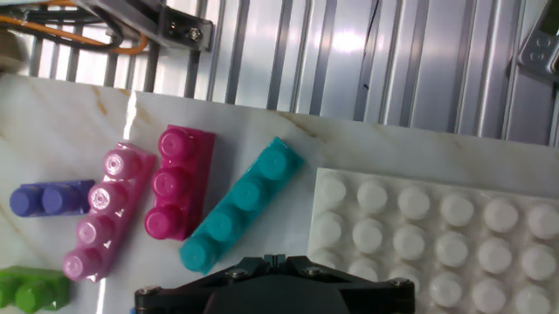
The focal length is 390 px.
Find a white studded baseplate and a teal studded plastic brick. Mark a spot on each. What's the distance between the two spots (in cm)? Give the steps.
White studded baseplate: at (460, 239), depth ≈ 30.2 cm
Teal studded plastic brick: at (276, 166), depth ≈ 30.1 cm
Offset in the image plane ≈ 15.1 cm
Depth offset = 30.2 - 30.1 = 0.1 cm
Total distance = √(offset in the image plane² + depth offset²) = √(15.1² + 0.1²) = 15.1 cm
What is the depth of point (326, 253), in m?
0.316
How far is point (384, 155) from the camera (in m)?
0.347
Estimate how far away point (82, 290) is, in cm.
38.1
